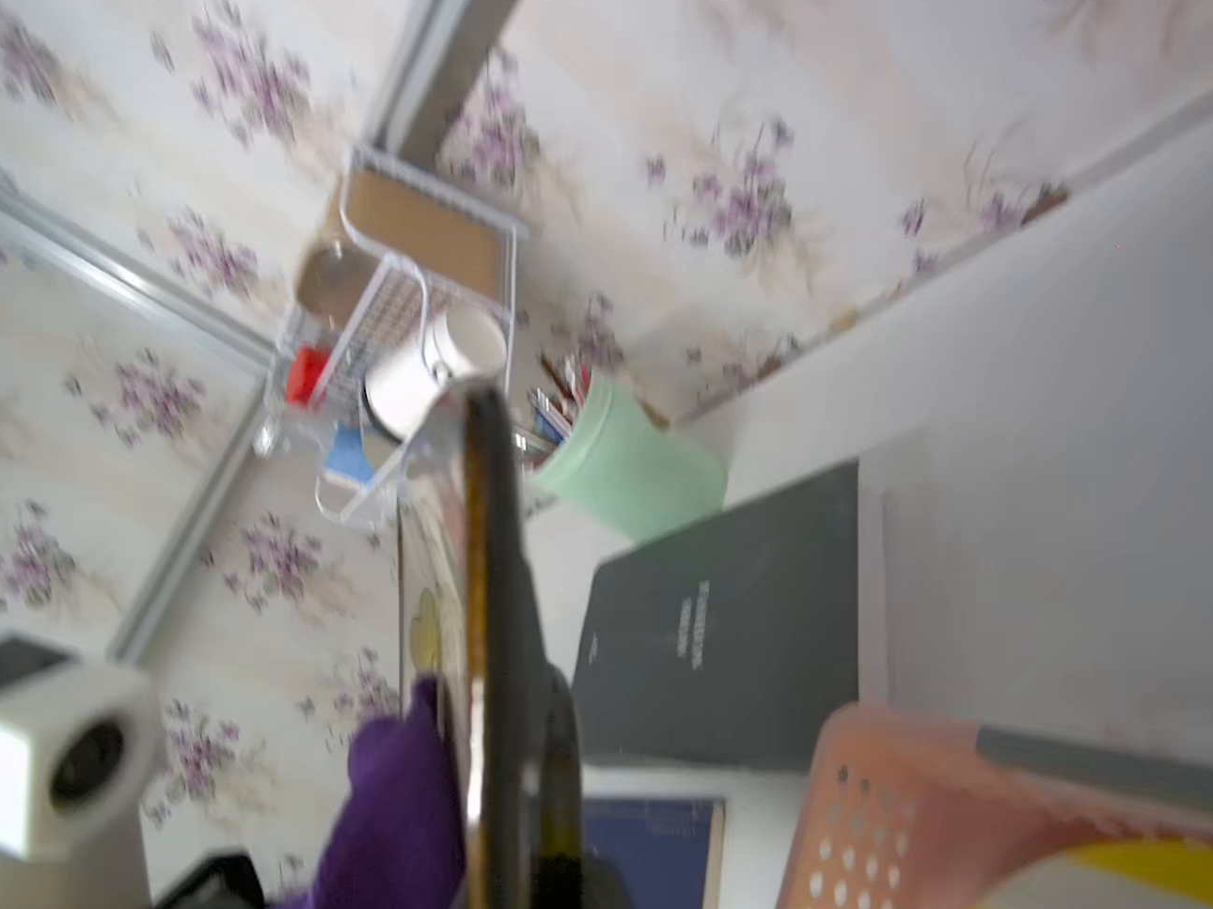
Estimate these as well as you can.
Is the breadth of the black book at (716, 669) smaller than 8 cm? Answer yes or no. No
